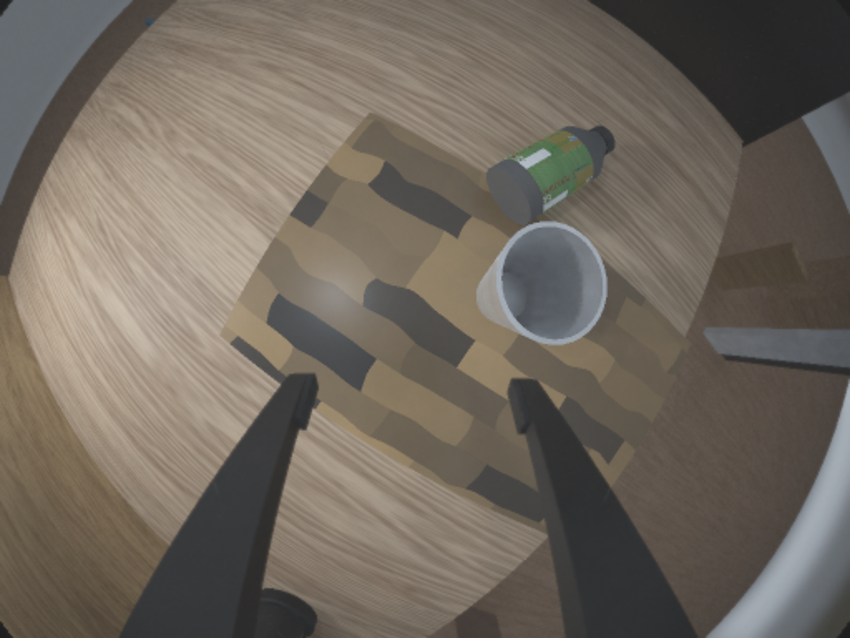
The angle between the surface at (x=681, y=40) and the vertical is 0°.
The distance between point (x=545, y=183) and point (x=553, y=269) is 7.2 centimetres.
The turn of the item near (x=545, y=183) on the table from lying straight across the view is 35°.
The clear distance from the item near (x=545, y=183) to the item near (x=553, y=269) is 3.5 centimetres.
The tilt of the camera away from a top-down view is 2°.
